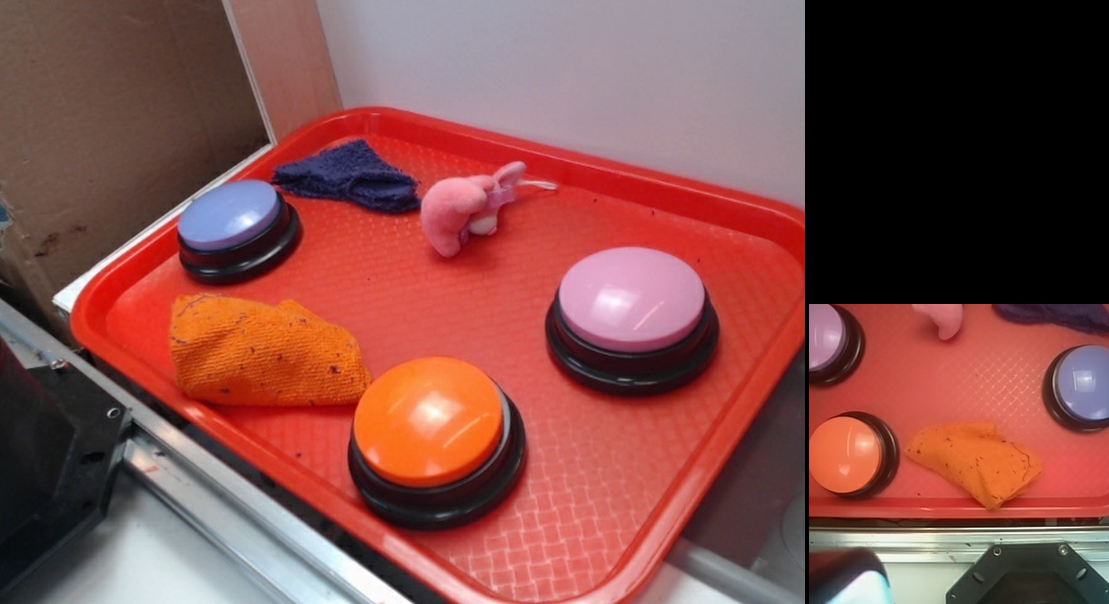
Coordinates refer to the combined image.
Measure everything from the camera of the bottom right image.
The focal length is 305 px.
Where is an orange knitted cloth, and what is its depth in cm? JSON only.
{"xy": [977, 461], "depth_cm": 27.2}
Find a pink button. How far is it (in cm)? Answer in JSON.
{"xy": [812, 335], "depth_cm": 27.9}
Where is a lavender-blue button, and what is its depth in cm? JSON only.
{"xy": [1092, 384], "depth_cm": 28.3}
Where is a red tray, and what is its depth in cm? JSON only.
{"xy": [955, 500], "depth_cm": 30.3}
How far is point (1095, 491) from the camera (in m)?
0.312
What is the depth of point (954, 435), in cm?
28.0
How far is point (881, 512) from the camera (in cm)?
29.1
